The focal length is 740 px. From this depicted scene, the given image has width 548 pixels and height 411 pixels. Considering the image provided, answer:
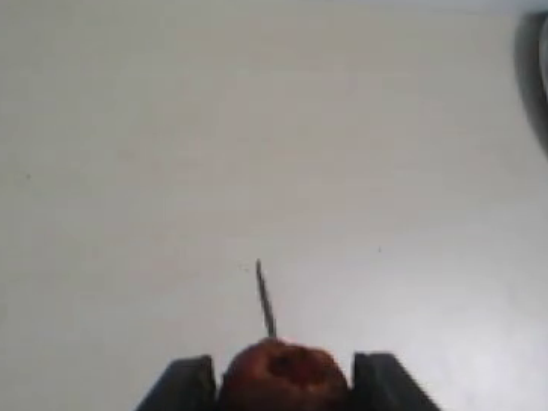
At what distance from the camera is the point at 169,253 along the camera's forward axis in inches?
14.03

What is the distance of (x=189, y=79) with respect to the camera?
1.323ft

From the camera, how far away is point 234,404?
10.6cm

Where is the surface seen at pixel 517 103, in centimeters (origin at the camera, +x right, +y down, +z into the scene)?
(20.5, -8.6, 63.2)

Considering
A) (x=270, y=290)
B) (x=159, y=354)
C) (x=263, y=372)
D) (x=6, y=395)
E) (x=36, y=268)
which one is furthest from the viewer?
(x=270, y=290)

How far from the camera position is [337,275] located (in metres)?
0.425

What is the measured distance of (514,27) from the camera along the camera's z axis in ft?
2.215

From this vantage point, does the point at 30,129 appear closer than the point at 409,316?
Yes

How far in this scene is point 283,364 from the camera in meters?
0.111

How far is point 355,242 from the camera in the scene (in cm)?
44.5

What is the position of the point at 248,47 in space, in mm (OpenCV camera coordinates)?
(-15, -94, 442)

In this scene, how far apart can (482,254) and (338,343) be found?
0.167 m

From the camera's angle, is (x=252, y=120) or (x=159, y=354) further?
(x=252, y=120)

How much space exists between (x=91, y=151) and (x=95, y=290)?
0.067 m

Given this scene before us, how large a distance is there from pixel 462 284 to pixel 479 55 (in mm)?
220

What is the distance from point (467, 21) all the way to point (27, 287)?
453 mm

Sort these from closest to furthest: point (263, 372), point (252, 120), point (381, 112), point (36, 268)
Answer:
point (263, 372) → point (36, 268) → point (252, 120) → point (381, 112)

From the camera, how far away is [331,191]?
447mm

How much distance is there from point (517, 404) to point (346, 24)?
278 millimetres

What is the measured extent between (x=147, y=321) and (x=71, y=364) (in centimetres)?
4.1

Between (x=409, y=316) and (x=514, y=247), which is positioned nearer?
(x=409, y=316)

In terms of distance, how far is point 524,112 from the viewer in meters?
0.636

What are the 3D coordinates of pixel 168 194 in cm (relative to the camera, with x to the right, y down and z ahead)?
(-5.2, -0.6, 36.8)
